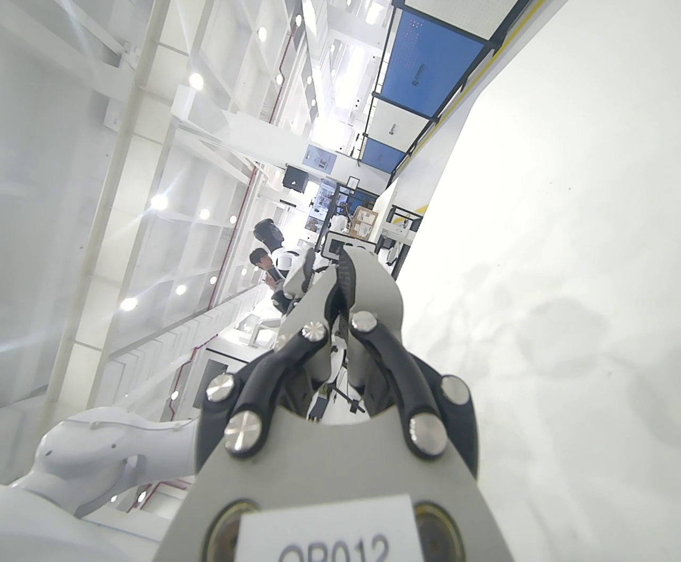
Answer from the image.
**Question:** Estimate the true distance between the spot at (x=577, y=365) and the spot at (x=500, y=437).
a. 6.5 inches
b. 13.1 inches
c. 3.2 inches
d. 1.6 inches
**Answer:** c.

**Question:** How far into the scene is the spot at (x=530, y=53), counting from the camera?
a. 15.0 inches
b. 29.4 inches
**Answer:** a.

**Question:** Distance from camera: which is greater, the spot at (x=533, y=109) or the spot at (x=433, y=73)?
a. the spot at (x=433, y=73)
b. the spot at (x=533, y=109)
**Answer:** a.

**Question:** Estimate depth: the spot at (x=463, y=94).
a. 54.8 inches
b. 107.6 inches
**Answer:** b.

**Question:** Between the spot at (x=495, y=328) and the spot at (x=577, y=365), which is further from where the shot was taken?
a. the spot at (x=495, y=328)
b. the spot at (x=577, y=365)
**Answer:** a.

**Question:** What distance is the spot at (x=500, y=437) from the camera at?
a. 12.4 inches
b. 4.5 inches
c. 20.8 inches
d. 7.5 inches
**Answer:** d.

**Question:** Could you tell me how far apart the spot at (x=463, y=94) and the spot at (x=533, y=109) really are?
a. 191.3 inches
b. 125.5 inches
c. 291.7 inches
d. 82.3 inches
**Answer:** b.

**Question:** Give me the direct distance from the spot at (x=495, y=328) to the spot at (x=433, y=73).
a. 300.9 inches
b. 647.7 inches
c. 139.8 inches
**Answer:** c.

